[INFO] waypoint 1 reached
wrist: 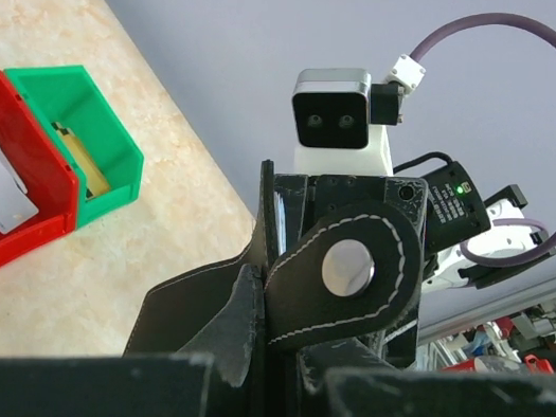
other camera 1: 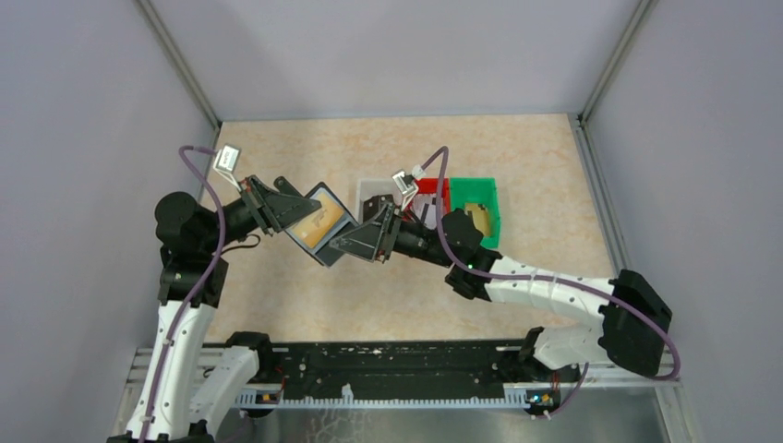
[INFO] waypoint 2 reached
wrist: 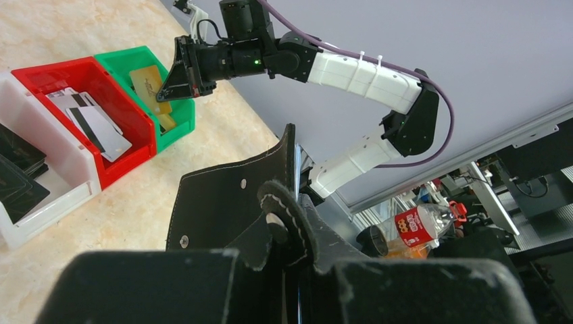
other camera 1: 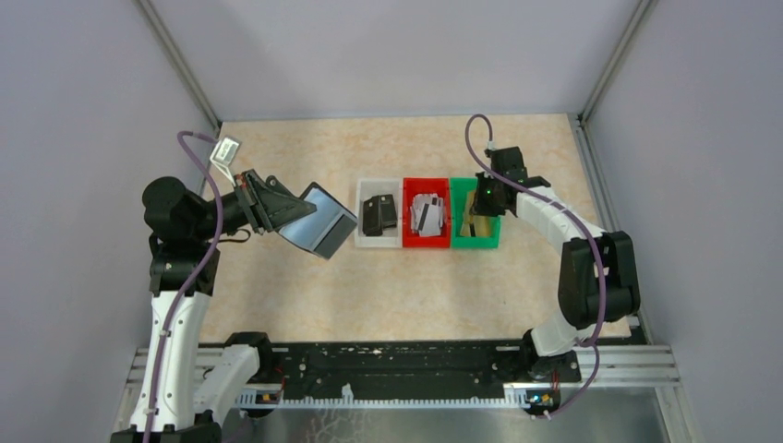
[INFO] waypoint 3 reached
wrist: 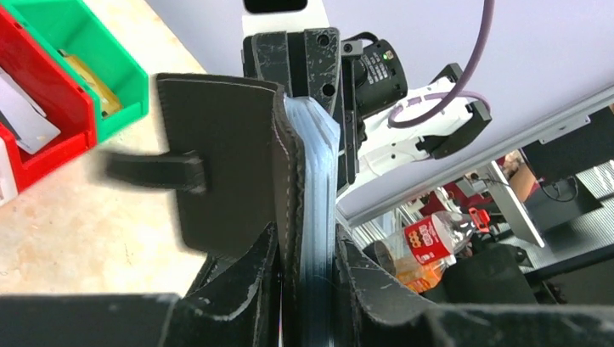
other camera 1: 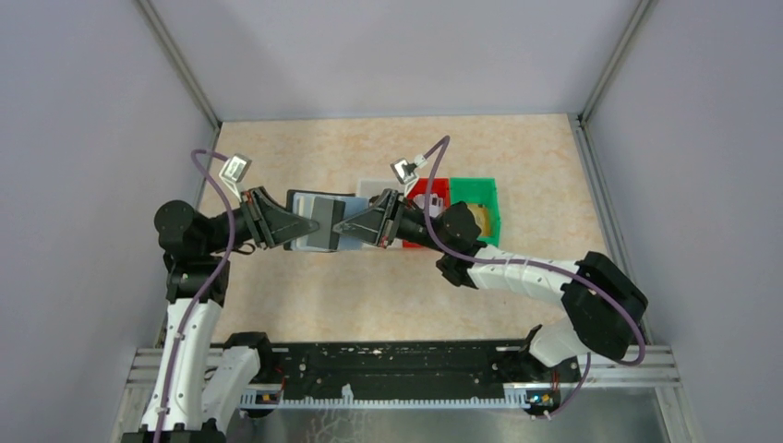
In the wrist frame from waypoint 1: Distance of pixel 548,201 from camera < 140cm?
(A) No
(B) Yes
B
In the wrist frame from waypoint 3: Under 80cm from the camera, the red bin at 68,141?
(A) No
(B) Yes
B
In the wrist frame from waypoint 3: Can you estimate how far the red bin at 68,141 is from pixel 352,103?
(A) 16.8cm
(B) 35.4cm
B
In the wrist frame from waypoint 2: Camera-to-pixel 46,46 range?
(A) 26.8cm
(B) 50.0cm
B
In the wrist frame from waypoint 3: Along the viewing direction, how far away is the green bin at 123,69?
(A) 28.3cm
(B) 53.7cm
B
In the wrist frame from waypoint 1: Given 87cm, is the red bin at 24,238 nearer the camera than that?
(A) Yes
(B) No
A
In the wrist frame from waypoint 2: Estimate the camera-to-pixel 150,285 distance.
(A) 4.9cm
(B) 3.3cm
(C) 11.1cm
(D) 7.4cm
B
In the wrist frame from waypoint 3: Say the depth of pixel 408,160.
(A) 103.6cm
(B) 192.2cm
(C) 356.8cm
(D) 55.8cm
D
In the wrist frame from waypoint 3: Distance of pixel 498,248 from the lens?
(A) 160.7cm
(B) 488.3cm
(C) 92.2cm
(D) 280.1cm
D
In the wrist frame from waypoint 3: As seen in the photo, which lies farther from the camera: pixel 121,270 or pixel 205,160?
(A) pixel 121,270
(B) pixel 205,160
A
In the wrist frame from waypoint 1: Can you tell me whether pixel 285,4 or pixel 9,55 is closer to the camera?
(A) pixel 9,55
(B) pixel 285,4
A
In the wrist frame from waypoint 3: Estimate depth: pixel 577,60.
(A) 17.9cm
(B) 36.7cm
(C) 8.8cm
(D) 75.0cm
D
